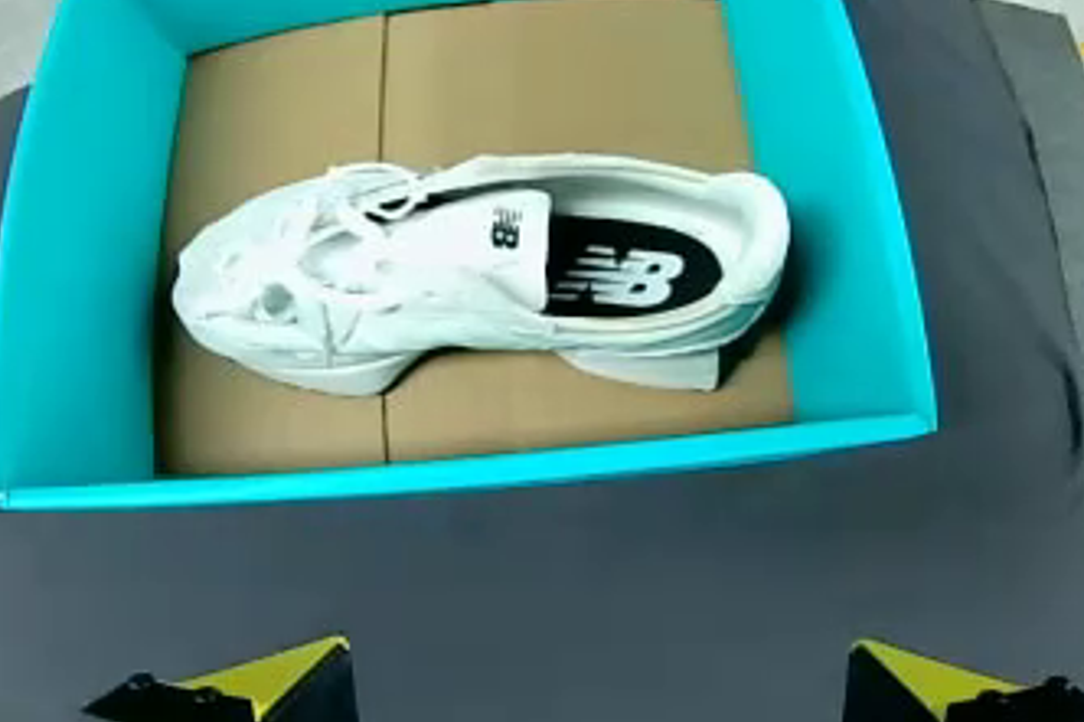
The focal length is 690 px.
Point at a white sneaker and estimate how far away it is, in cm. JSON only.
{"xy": [628, 266], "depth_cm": 30.4}
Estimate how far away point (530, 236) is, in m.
0.251
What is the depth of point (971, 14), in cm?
39.5
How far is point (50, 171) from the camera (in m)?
0.234
